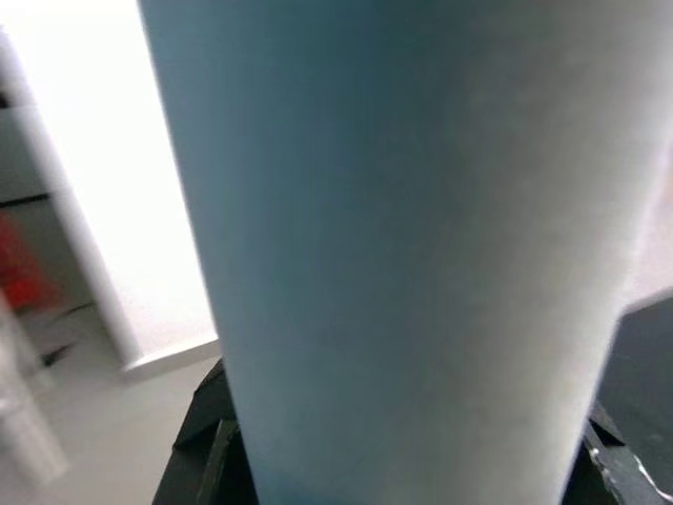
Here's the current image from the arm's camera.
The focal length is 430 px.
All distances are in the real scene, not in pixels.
dist pixel (183, 123) to pixel (313, 101): 0.6in.
pixel (413, 427) camera depth: 2.1in.
pixel (313, 101) depth (from camera): 1.5in.
pixel (230, 54) ↔ pixel (244, 307) distance: 1.1in.
